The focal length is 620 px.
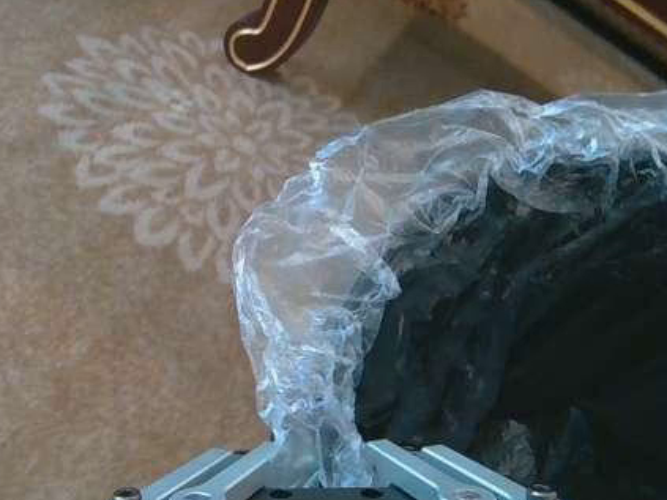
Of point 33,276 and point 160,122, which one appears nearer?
point 33,276

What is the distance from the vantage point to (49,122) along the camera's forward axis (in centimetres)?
63.4

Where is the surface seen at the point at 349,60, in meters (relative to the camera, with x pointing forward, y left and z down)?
(1.039, -0.024, -0.308)

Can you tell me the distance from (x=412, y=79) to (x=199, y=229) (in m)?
0.603

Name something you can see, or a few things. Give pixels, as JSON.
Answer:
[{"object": "bin", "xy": [593, 380]}, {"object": "clear liner", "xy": [309, 302]}]

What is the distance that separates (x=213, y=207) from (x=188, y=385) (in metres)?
0.223

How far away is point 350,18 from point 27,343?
87.7 cm

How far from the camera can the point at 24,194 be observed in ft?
1.837

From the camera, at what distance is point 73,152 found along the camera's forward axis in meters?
0.622

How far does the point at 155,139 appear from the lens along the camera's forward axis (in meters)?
0.695

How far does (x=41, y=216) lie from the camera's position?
55.4 centimetres

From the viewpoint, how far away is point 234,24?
0.851 m

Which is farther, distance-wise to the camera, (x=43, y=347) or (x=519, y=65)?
(x=519, y=65)

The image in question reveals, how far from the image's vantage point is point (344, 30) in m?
1.102

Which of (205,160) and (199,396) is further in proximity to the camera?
(205,160)

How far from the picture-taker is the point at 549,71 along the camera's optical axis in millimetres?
1469

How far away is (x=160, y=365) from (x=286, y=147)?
377mm

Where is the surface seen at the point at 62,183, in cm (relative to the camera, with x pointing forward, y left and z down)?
(59.0, 26.5, -6.5)
